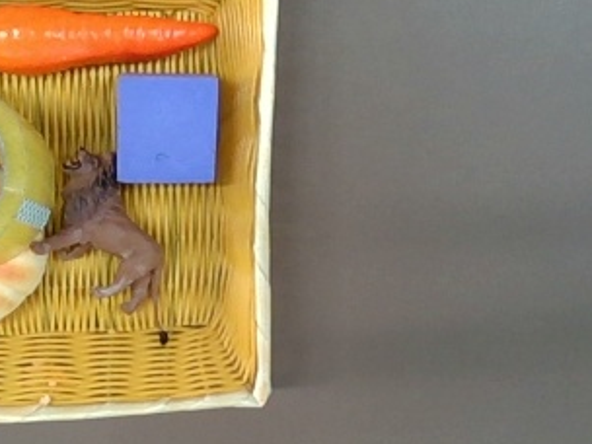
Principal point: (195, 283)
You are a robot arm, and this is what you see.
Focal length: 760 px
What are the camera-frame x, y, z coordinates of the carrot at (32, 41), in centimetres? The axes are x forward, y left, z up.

(45.8, 9.9, 14.7)

